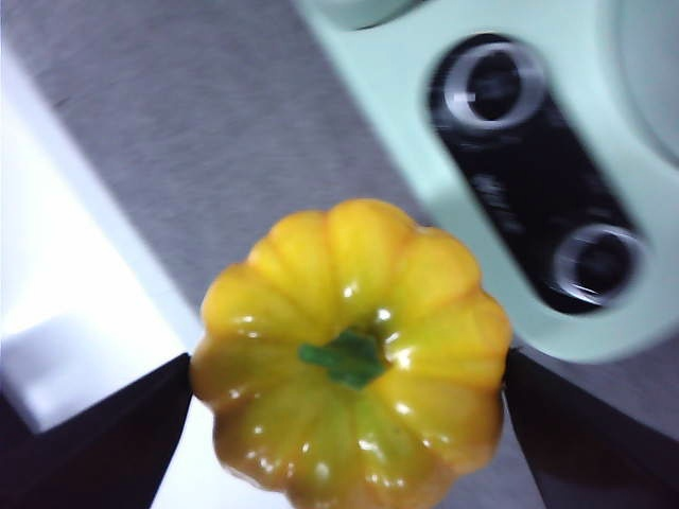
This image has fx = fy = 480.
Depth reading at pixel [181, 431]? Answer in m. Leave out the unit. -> 0.116
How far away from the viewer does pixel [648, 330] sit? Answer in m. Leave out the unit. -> 0.215
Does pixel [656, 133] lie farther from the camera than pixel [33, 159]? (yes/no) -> no
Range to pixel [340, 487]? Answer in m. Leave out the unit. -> 0.093
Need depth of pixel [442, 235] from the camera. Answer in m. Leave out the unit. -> 0.113
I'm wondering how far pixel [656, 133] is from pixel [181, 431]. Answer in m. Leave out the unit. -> 0.202
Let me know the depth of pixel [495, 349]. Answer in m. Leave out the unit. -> 0.104
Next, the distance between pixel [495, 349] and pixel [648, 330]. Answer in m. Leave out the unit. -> 0.152
